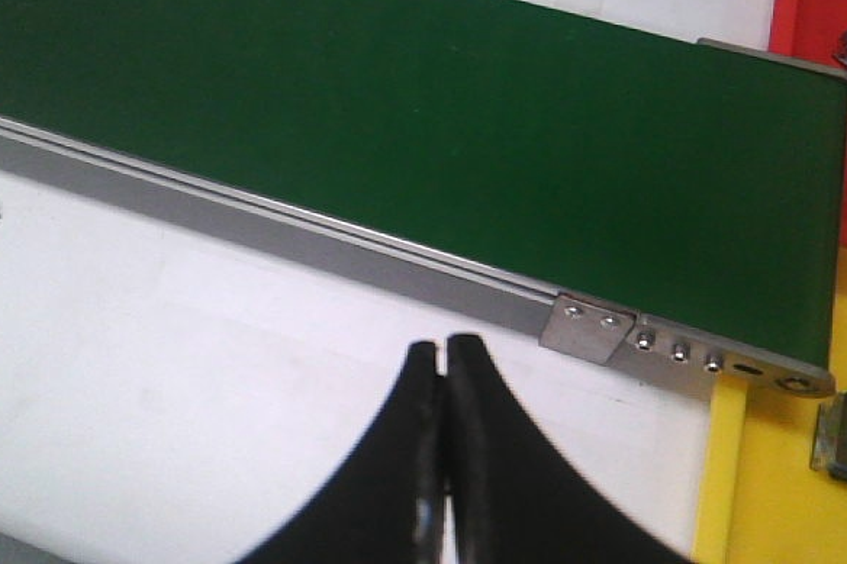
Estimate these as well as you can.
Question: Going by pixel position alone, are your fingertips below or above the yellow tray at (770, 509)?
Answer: Above

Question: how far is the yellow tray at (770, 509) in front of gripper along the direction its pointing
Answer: About 6.2 inches

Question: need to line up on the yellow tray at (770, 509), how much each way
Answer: 5.7 inches right, 6.8 inches down

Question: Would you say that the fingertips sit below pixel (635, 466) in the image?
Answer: No

